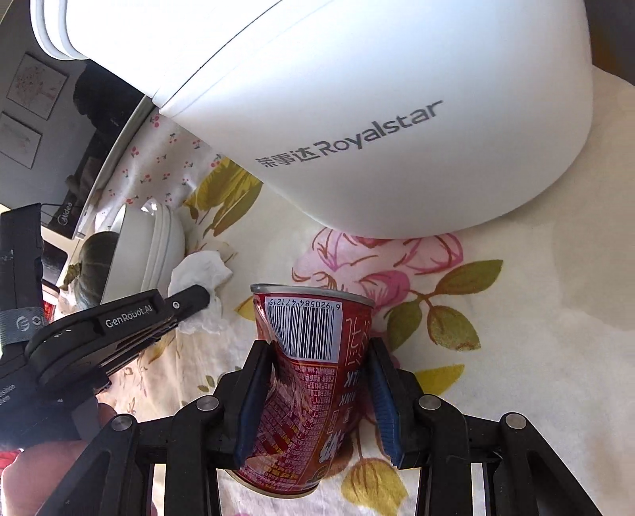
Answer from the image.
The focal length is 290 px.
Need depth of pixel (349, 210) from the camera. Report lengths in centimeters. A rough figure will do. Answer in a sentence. It's about 11 centimeters away.
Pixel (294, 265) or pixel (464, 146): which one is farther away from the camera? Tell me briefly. Probably pixel (294, 265).
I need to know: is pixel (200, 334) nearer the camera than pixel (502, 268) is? no
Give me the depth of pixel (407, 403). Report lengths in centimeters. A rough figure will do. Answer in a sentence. It's 7 centimeters away.
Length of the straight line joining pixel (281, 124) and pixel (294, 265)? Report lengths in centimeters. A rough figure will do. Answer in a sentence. That's roughly 11 centimeters.
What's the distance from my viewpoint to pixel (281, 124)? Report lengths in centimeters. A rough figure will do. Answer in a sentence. It's 8 centimeters away.
